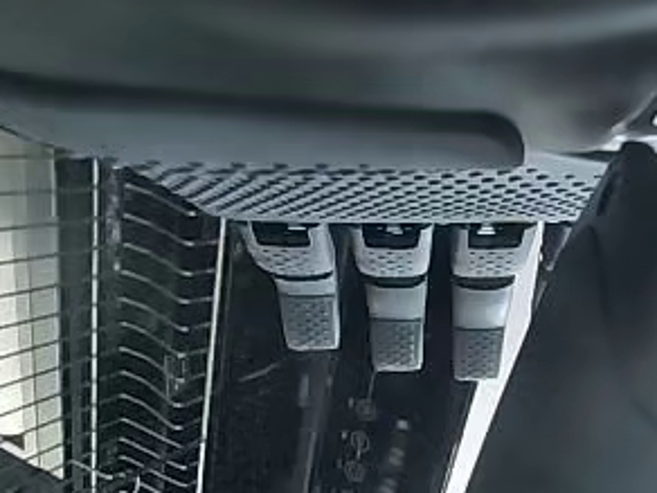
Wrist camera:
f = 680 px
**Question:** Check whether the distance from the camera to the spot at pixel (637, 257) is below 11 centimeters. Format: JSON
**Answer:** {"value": true}

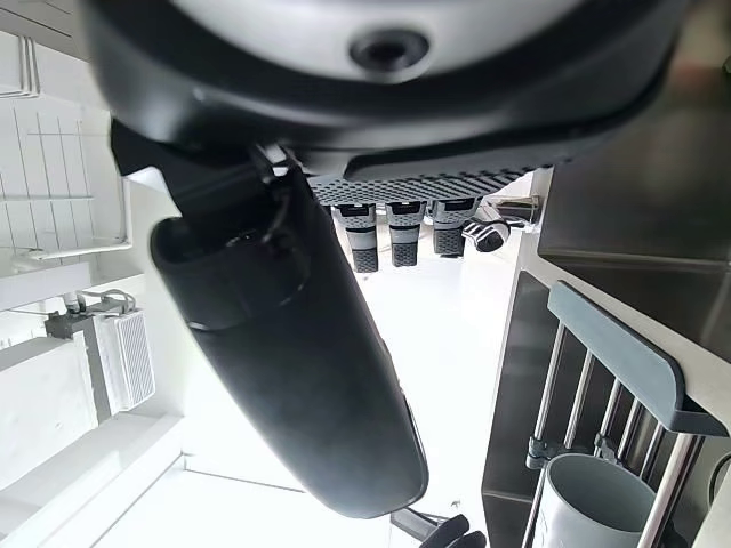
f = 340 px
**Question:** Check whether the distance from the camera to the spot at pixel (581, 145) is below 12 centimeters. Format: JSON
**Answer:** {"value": true}

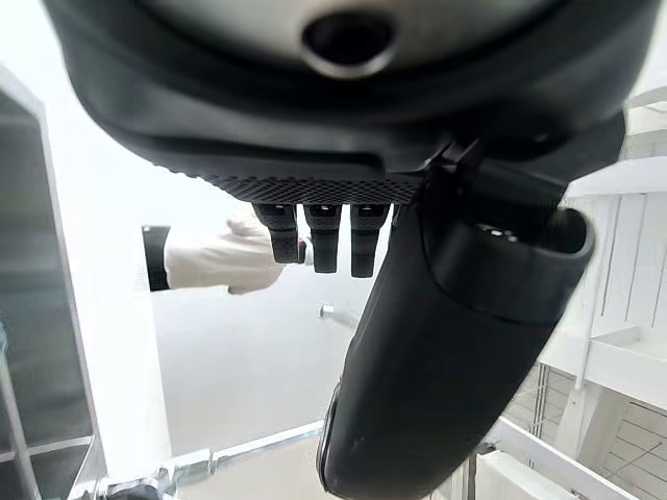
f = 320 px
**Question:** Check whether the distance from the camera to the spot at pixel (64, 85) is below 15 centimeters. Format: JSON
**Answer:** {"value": false}

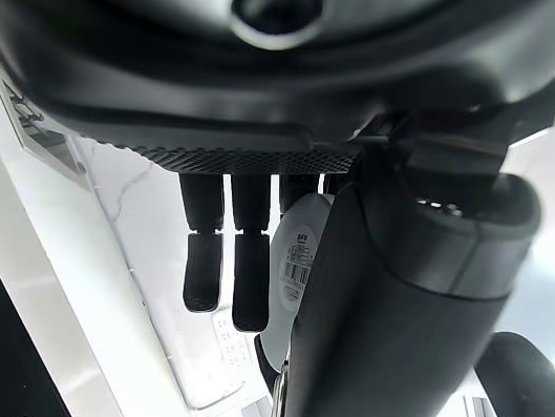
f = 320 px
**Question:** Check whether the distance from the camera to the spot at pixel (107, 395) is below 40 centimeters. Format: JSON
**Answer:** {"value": true}

